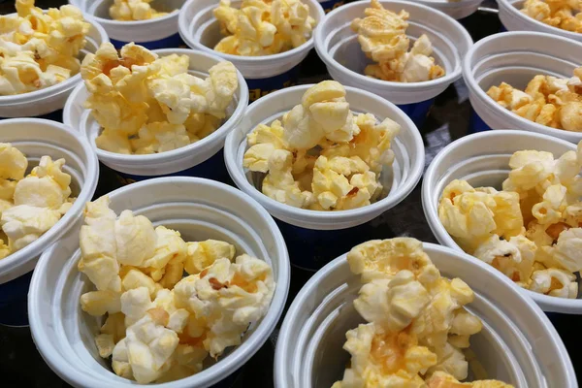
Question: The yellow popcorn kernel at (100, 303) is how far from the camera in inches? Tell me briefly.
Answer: The camera sees the yellow popcorn kernel at (100, 303) at a depth of 8.6 inches.

